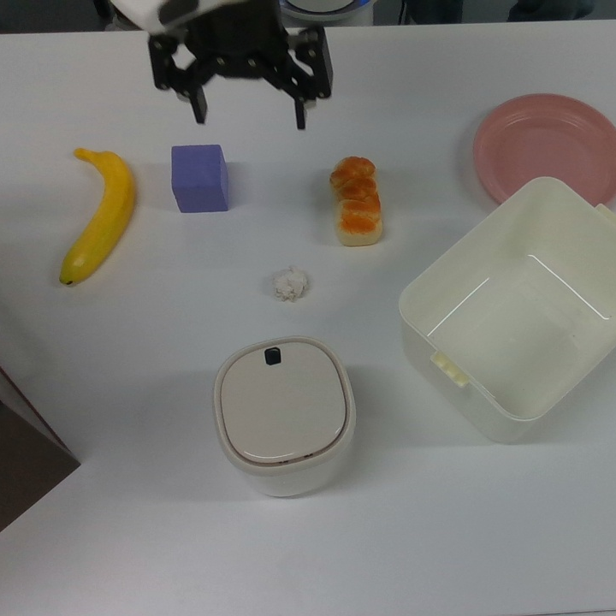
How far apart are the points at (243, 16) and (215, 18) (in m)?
0.021
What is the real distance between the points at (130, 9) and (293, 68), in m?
0.175
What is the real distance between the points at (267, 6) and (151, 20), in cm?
9.8
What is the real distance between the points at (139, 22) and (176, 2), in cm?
2.9
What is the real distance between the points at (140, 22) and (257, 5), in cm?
9.1
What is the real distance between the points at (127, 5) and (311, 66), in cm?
16.6
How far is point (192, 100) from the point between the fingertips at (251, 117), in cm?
5.9
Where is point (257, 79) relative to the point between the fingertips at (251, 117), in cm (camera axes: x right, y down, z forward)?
1.6, -1.7, -6.2
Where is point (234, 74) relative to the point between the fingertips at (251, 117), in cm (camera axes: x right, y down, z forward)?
-0.4, -2.0, -6.5
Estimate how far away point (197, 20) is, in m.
0.567
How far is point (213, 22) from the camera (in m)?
0.563
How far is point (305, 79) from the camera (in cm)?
66.8
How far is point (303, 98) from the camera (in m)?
0.668
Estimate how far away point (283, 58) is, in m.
0.628
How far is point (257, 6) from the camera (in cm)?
56.1
